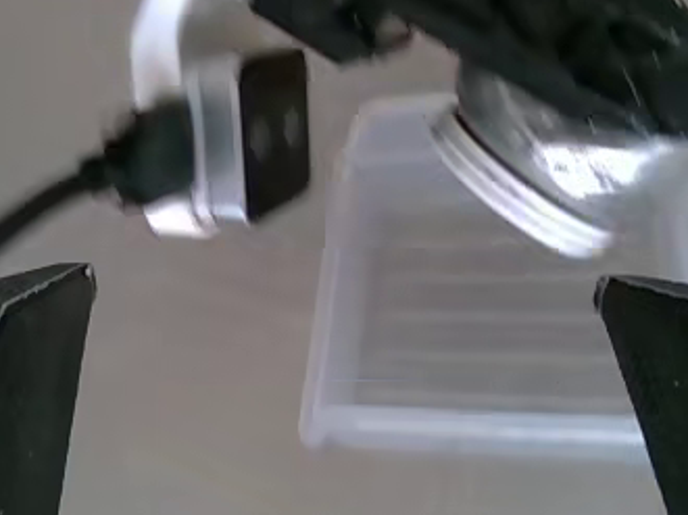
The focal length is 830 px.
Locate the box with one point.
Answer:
(511,320)

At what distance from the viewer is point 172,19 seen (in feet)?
0.57

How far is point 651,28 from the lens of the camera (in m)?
0.14

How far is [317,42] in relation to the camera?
176 mm

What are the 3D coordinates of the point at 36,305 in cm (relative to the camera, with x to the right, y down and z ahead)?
(-3.1, 0.5, 8.1)

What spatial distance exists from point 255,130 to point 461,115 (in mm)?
47

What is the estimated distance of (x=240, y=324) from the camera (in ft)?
0.93

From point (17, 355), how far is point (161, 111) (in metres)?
0.11

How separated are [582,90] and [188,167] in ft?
0.28

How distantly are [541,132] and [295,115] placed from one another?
0.205ft

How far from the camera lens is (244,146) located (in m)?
0.19

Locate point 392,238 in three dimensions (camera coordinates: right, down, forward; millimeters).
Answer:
(17, -7, 283)

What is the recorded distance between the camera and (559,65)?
151mm

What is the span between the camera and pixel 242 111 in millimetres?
186

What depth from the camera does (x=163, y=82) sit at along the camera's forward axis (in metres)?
0.18
